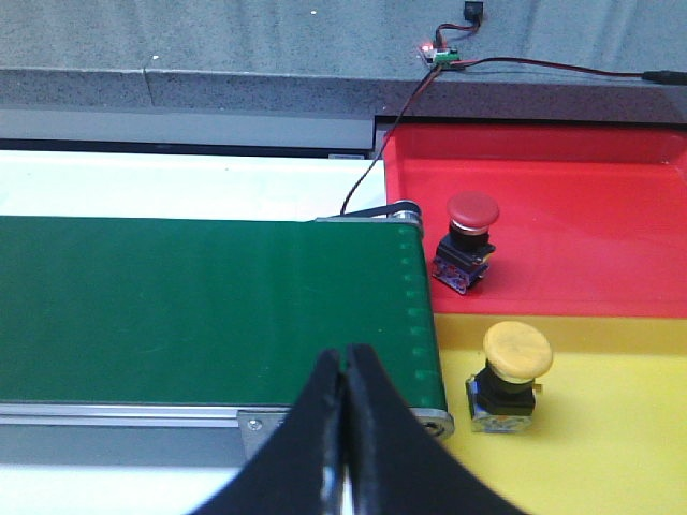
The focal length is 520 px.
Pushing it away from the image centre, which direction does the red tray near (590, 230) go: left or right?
right
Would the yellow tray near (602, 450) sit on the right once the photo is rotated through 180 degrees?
no
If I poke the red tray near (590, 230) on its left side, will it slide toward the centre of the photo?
no
